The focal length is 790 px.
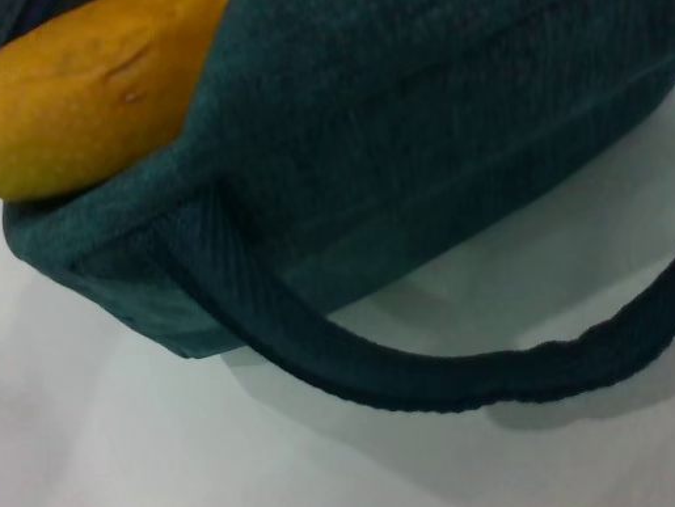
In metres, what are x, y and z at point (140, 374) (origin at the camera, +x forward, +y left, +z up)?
(0.332, 0.081, -0.050)

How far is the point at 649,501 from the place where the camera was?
231mm

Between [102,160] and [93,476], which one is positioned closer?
[102,160]

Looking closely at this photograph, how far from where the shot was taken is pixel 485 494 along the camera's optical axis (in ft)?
0.820

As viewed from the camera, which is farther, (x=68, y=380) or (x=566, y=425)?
(x=68, y=380)

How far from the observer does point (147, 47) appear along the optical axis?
0.175m

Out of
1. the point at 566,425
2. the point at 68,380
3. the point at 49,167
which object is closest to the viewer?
the point at 49,167

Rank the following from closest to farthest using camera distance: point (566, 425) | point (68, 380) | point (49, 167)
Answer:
point (49, 167), point (566, 425), point (68, 380)

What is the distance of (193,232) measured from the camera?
15.3 cm

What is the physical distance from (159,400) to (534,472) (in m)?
0.153

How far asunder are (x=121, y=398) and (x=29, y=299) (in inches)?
3.59

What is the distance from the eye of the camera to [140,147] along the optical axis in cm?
17.8

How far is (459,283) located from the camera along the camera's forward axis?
0.285 metres

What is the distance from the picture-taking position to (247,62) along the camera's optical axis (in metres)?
0.146

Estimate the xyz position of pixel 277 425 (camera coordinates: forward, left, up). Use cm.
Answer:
(29.4, 2.2, -6.4)

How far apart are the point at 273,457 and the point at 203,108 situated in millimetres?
172

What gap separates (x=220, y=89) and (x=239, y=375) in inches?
7.19

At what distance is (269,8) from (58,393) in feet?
0.819

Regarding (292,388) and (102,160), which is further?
(292,388)

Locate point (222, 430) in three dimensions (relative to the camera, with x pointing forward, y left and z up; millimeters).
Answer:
(302, 44, -67)

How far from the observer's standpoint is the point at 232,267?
0.157 metres

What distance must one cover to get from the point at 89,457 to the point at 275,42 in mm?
231

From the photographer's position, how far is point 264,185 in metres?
0.158
